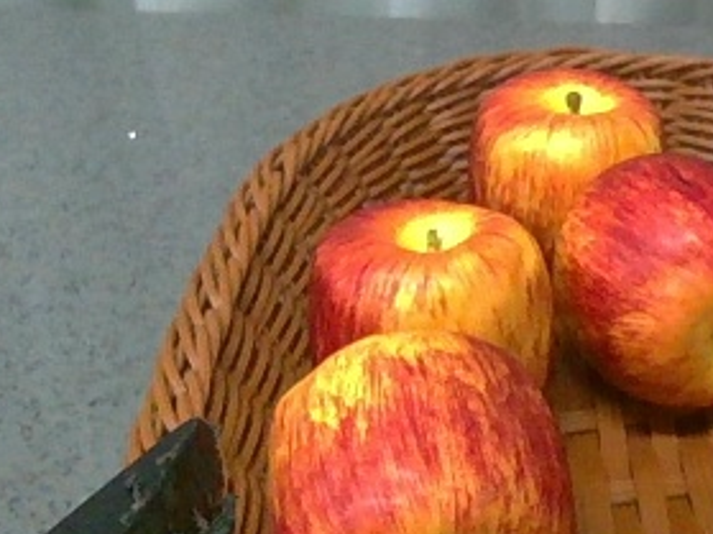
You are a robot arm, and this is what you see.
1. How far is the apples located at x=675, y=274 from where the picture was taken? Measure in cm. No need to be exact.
27cm.
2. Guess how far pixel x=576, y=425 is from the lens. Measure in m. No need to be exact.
0.31m.
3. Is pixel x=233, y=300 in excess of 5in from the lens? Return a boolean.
True
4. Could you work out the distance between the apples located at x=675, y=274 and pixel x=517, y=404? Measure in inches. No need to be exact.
3in.
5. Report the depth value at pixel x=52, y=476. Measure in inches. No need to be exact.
13in.
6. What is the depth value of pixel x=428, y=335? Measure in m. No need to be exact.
0.23m.
